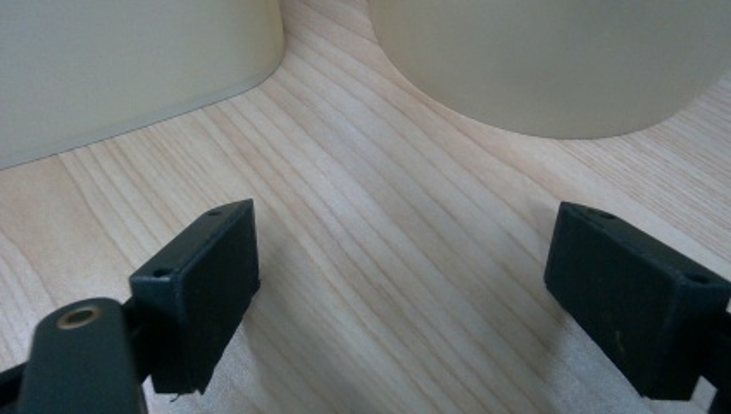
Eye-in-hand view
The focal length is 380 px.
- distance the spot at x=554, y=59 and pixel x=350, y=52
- Just about 2.9 inches.
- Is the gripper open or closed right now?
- Open
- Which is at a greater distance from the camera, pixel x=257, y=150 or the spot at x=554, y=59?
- pixel x=257, y=150
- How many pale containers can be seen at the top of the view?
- Two
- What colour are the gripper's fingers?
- Black
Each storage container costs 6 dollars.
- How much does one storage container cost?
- 6 dollars
